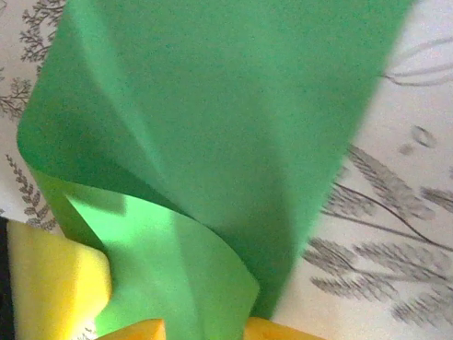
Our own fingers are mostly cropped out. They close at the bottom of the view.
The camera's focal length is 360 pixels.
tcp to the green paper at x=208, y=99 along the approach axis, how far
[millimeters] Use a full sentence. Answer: The gripper's remaining advance to be level with the green paper at x=208, y=99 is 30 mm.
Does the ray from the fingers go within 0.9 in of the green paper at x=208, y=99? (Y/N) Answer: N
